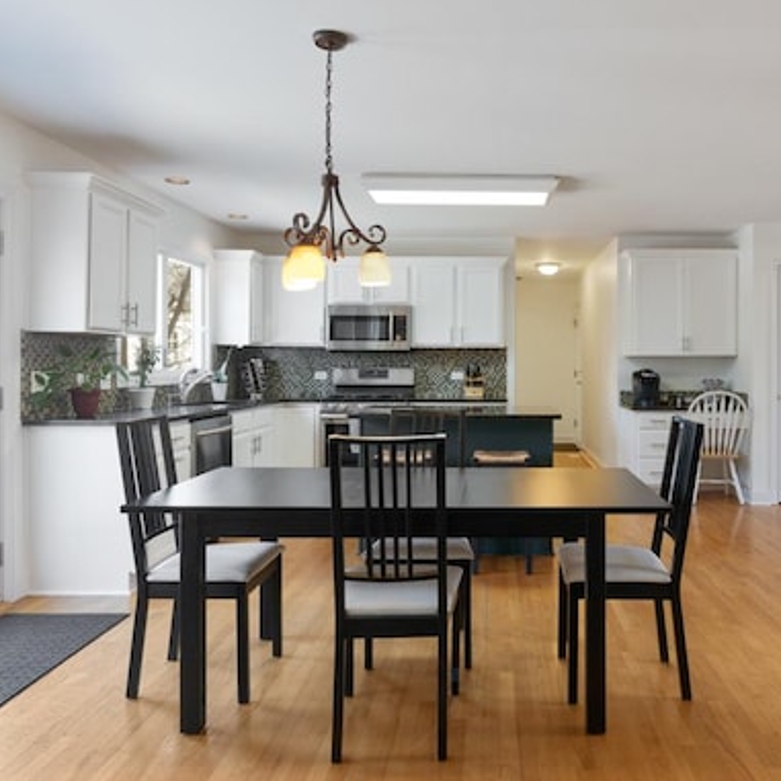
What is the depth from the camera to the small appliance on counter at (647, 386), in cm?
712.9
